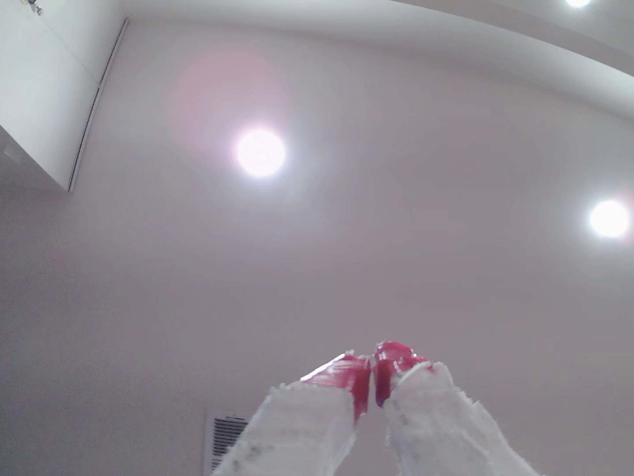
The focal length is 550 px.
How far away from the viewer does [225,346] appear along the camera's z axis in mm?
1709

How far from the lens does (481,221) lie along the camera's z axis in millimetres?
1902

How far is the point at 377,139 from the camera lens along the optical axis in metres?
1.926

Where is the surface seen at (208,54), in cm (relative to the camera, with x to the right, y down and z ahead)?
(-41.7, -70.5, 194.1)

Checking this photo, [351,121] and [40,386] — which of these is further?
[351,121]

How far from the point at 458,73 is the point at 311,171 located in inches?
29.34

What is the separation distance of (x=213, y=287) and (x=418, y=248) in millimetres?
707

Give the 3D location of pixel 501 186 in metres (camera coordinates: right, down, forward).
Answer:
(0.691, -0.196, 1.944)

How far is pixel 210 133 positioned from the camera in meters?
1.867

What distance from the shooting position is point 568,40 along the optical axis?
1.792 m

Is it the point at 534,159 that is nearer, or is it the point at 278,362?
the point at 278,362

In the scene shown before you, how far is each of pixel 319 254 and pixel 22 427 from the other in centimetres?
126.2

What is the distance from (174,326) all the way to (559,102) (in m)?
1.782

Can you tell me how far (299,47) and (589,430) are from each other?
6.202 feet

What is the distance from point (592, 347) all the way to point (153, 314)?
163.0cm

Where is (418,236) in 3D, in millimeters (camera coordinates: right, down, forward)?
(351, -6, 1862)

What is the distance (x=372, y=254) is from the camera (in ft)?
6.003

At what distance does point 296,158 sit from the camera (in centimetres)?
187.9

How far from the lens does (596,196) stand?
1.992 metres

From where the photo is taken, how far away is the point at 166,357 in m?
1.681
